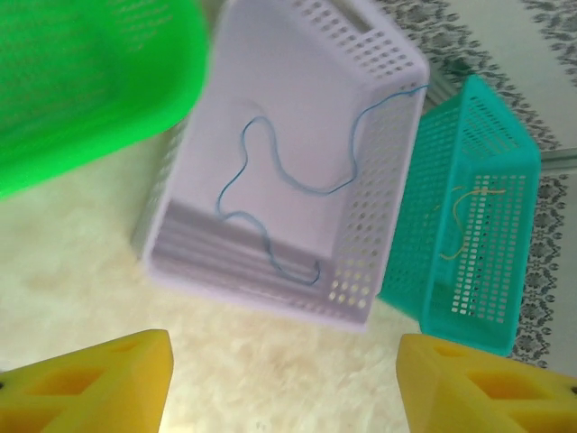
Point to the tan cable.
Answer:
[479, 191]

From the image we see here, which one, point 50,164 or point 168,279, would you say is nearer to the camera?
point 50,164

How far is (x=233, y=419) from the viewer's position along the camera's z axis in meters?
0.377

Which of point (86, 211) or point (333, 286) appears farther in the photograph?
point (333, 286)

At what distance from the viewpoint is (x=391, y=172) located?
42.4cm

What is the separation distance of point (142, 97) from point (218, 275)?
18.2 cm

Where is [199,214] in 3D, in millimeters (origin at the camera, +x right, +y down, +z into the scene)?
(-82, -5, 350)

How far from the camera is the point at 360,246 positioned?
422mm

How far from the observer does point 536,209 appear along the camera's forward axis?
2.312 ft

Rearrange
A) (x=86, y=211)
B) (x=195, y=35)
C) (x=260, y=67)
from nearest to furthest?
1. (x=195, y=35)
2. (x=86, y=211)
3. (x=260, y=67)

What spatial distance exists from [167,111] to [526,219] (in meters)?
0.587

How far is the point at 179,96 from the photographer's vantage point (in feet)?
0.798

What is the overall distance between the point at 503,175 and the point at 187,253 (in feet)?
1.850

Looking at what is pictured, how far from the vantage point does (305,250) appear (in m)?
0.429

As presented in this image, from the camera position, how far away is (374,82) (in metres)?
0.481

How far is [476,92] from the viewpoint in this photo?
0.481 m

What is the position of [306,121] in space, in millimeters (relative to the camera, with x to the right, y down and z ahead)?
(30, -118, 428)

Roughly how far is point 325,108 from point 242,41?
129mm
